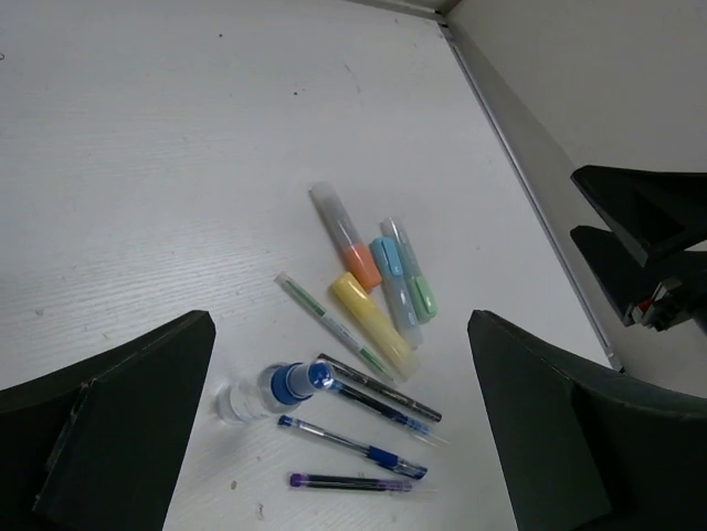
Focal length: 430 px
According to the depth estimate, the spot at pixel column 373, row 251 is 0.45 m from the camera.
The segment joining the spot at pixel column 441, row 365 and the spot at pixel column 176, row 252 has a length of 0.28 m.
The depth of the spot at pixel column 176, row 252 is 0.34 m.
